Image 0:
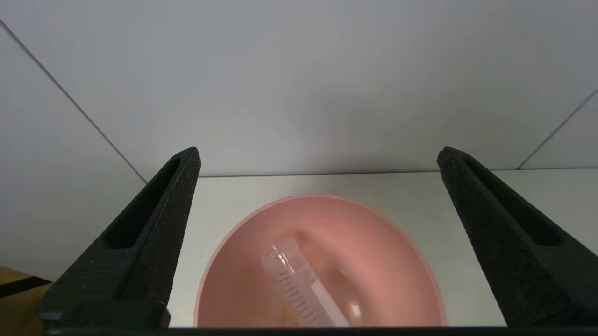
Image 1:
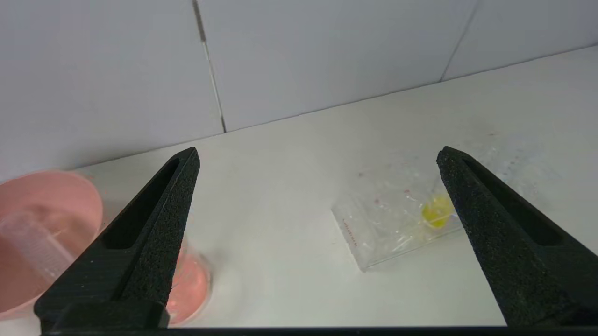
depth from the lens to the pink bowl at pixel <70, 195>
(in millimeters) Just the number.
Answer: 341
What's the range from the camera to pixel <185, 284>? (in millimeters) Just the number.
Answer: 332
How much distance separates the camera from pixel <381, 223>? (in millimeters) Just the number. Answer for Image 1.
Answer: 379
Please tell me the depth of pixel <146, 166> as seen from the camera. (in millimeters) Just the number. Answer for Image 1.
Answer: 423
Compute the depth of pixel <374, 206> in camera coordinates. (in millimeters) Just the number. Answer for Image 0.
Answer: 294
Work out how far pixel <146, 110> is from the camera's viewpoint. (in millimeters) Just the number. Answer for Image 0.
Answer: 245
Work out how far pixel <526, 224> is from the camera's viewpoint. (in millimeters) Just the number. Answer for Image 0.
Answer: 81
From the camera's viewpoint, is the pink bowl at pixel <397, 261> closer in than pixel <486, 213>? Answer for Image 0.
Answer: no
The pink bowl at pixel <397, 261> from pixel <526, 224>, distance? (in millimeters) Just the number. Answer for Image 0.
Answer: 140
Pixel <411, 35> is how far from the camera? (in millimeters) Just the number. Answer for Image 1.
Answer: 437
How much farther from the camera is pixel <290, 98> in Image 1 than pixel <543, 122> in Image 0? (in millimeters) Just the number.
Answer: 201
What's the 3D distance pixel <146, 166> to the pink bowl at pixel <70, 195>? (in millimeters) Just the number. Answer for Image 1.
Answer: 101
